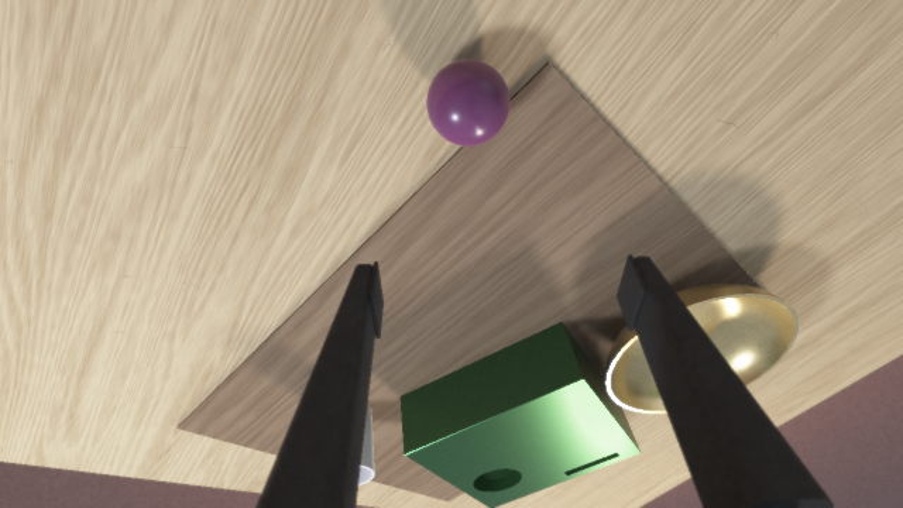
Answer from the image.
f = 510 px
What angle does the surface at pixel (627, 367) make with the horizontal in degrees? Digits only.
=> 39
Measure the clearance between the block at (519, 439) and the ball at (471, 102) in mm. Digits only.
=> 186
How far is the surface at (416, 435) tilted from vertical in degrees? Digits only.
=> 0
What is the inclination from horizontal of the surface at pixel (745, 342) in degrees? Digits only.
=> 44
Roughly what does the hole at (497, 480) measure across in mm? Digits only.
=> 43
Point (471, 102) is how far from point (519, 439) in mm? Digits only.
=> 277
